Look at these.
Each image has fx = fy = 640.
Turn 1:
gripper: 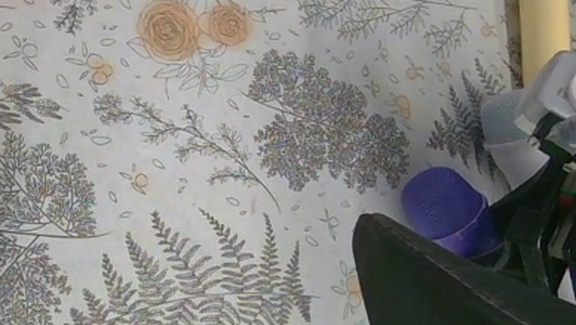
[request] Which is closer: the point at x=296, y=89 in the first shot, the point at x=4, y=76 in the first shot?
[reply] The point at x=4, y=76 in the first shot
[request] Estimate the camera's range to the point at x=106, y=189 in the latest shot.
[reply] 34.2 centimetres
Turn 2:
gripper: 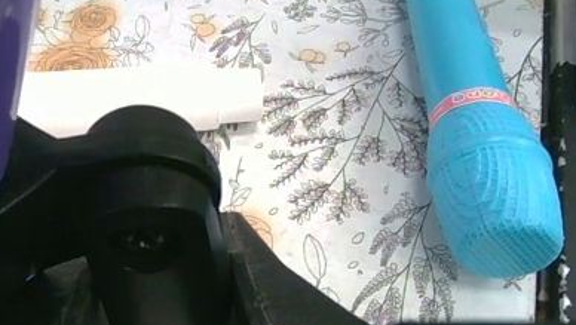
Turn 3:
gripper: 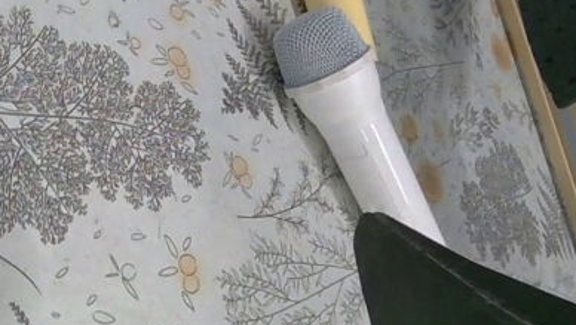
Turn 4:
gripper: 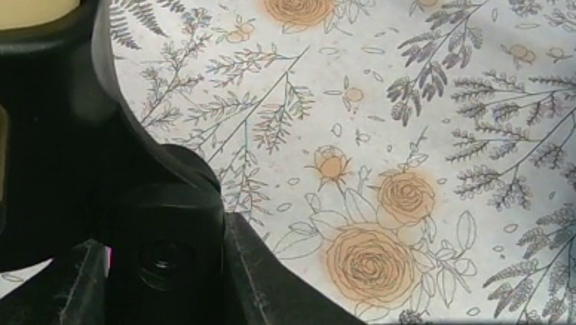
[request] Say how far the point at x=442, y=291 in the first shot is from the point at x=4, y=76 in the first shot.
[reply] 28.1 centimetres
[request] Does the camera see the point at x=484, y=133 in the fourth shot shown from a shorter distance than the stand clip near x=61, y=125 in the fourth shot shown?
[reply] No
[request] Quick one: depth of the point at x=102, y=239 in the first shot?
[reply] 33.7 centimetres
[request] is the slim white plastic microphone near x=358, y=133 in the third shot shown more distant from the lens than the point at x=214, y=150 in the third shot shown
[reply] Yes
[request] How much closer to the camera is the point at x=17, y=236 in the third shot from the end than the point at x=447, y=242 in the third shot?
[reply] 37.0 centimetres
